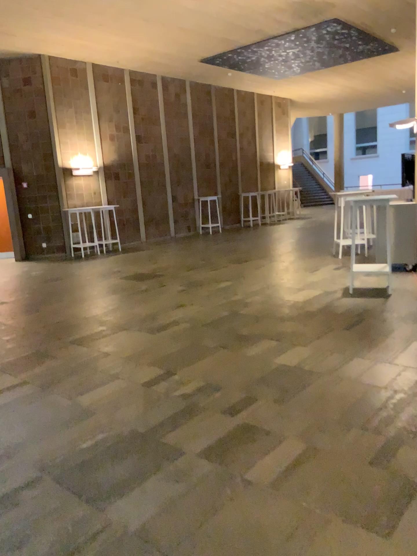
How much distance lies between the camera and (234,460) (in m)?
2.48

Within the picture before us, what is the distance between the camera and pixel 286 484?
7.39 ft

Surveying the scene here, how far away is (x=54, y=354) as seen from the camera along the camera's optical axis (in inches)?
170

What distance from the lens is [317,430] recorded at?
2.71 meters

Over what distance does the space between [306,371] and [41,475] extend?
2.00 m

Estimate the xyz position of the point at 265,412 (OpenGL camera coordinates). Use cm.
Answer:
(37, -90, -296)

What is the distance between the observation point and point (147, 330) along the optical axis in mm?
4809

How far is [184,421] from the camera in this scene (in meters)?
2.92

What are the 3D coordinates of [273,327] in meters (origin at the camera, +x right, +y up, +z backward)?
(0.66, -0.56, -4.62)

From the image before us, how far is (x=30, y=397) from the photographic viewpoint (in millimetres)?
3430

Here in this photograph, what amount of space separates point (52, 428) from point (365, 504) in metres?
1.90

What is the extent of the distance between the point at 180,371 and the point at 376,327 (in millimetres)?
1971

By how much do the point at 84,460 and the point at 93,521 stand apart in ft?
1.62

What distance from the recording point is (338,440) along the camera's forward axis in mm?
2584

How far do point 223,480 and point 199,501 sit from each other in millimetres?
192

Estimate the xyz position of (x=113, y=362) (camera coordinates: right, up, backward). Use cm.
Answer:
(-82, -78, -398)

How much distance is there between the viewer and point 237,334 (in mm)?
4496
